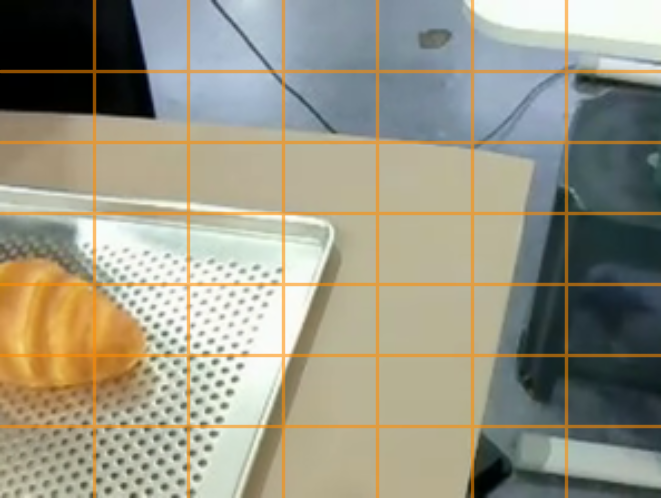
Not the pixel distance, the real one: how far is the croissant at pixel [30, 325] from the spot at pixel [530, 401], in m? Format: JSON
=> {"result_m": 1.12}
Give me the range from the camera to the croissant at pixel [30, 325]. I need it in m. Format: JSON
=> {"result_m": 0.43}
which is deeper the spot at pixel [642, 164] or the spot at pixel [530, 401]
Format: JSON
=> {"result": "spot at pixel [530, 401]"}
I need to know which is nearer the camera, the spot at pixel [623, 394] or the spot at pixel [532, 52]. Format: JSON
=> {"result": "spot at pixel [623, 394]"}
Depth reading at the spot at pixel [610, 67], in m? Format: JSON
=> {"result_m": 1.88}
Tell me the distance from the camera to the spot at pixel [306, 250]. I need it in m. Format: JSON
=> {"result_m": 0.50}
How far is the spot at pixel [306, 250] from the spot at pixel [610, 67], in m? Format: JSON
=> {"result_m": 1.58}
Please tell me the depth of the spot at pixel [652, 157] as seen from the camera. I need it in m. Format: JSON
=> {"result_m": 1.14}
